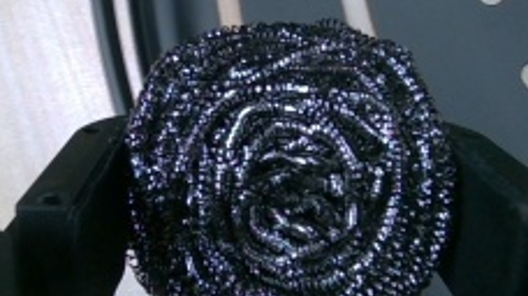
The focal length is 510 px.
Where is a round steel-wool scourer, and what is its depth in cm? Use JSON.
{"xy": [290, 195], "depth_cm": 7.2}
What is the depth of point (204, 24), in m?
0.17
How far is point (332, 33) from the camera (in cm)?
7.5
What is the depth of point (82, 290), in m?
0.07
